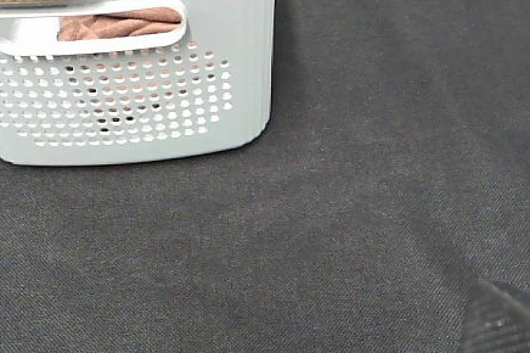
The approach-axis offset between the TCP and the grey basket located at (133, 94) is 0.308 m.
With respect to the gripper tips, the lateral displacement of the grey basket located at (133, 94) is 0.061 m left.
